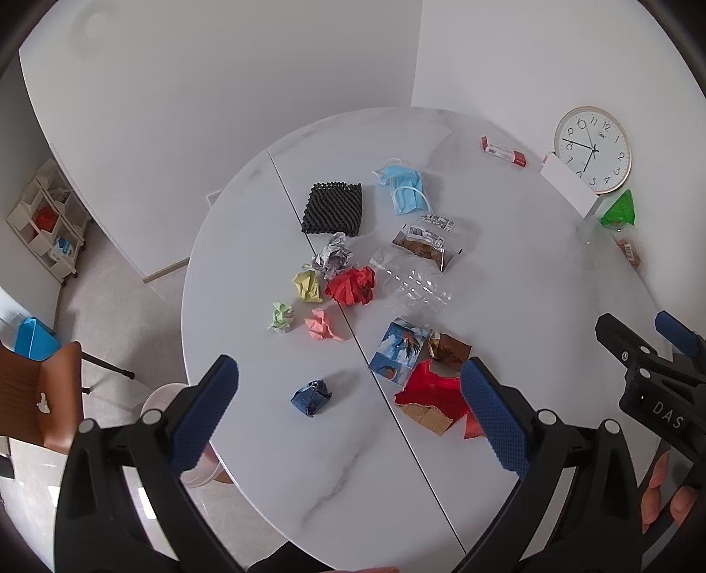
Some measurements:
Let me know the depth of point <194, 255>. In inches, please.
The depth is 17 in.
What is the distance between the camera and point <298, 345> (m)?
0.36 m or so.
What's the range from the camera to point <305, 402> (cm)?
About 29 cm from the camera.
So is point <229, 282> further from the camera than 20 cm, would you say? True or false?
true
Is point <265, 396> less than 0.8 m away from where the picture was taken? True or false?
true
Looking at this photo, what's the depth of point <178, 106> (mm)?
The depth is 715 mm.
